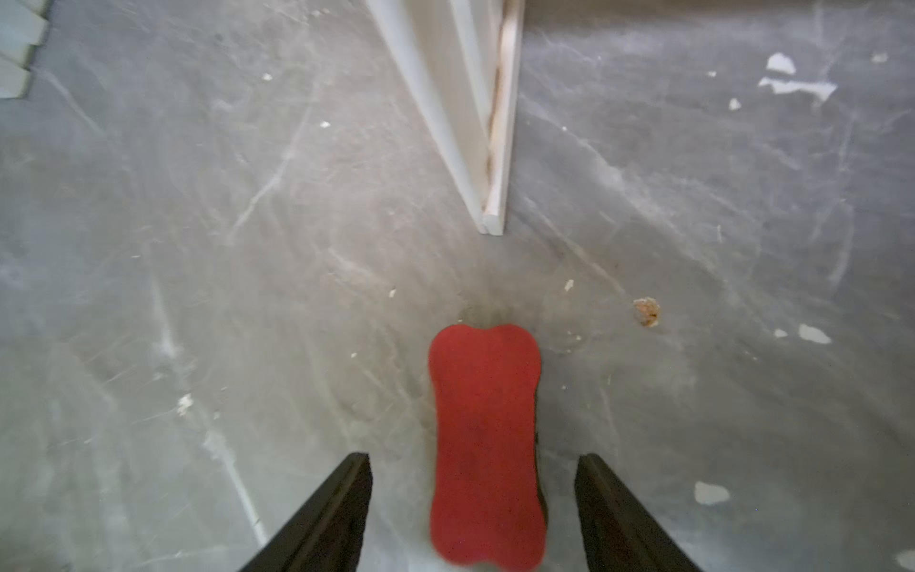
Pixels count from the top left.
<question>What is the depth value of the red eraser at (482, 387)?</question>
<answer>11.0 centimetres.</answer>
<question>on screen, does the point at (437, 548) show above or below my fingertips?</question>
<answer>Below.</answer>
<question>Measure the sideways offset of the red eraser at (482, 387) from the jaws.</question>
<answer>0.5 centimetres right.</answer>
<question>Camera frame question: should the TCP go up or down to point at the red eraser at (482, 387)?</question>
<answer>Up.</answer>
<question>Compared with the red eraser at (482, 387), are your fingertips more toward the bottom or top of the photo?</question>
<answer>Bottom.</answer>
